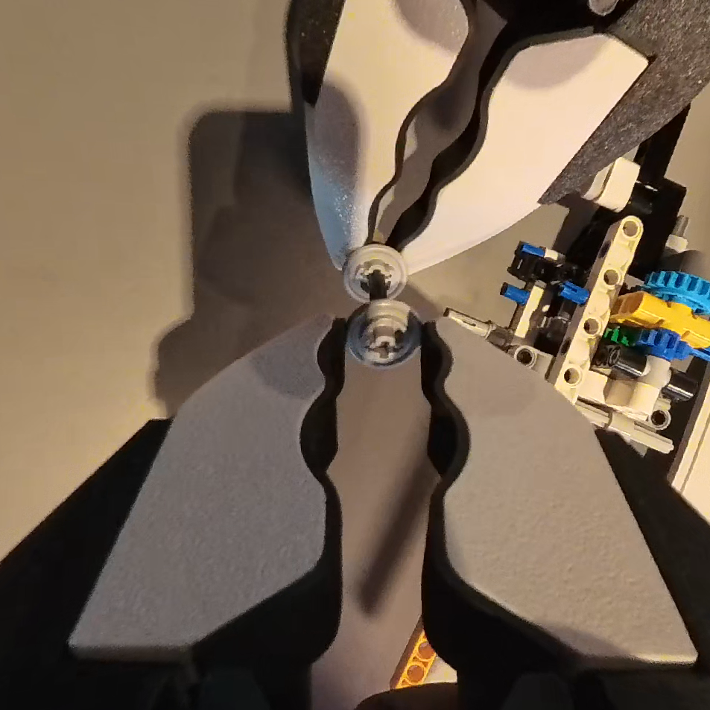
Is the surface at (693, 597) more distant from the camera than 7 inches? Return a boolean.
false

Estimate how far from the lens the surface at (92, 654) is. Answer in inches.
approximately 2.5 inches

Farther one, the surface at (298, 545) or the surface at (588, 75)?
the surface at (588, 75)

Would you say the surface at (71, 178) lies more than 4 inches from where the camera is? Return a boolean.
true

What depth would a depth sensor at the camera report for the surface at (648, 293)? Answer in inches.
approximately 6.4 inches

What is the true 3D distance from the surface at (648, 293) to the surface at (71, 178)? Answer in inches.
approximately 7.1 inches

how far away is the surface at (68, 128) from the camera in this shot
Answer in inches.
approximately 7.8 inches

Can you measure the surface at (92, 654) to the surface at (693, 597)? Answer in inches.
approximately 2.6 inches

